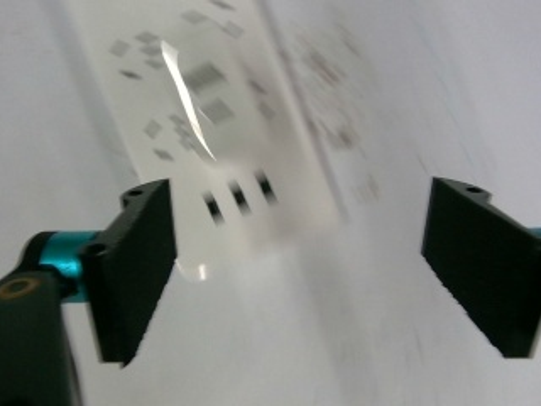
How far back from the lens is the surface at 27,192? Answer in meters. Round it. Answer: Measured from the camera, the surface at 27,192 is 0.22 meters away.
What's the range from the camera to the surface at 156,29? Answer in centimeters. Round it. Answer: The camera sees the surface at 156,29 at a depth of 18 centimeters.
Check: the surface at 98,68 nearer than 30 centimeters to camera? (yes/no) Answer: yes
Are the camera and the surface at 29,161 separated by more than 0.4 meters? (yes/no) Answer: no
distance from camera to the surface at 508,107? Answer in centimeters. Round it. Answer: The z-distance from the camera to the surface at 508,107 is 21 centimeters.
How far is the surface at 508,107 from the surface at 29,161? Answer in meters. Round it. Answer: distance from the surface at 508,107 to the surface at 29,161 is roughly 0.28 meters
